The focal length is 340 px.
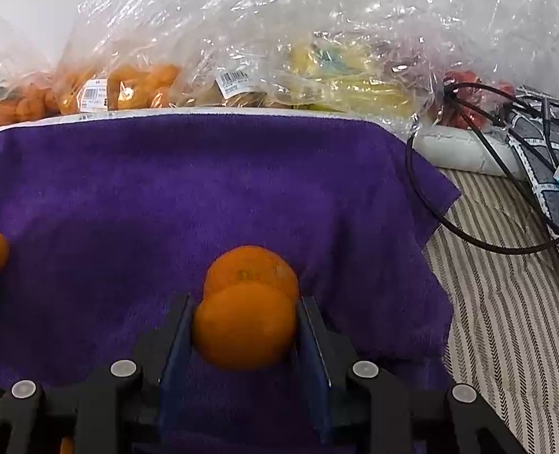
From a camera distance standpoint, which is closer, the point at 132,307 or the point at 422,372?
the point at 422,372

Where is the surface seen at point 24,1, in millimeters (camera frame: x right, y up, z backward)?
(-306, 282, -255)

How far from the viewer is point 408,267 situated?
13.8 cm

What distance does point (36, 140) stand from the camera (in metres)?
0.239

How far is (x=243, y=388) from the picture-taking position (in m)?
0.133

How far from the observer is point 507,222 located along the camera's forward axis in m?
0.206

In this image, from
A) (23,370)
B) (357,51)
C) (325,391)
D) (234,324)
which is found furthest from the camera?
(357,51)

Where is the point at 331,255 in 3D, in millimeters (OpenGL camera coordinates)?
(27, -15, -175)

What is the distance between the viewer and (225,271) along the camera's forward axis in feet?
0.455

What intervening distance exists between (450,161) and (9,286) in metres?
0.326

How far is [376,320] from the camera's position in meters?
0.135

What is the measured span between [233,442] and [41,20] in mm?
456

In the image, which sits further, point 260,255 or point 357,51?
point 357,51

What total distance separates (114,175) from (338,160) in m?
0.167

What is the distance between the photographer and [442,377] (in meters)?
0.116

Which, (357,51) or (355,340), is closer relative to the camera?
(355,340)

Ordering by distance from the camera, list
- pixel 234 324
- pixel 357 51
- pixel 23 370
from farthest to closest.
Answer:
pixel 357 51
pixel 23 370
pixel 234 324

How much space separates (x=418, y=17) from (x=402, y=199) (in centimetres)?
16.3

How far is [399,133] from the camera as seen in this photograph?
21.6 cm

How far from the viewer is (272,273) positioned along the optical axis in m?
0.140

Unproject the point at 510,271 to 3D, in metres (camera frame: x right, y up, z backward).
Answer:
(0.150, -0.029, -0.179)

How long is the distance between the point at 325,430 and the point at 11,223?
264 millimetres
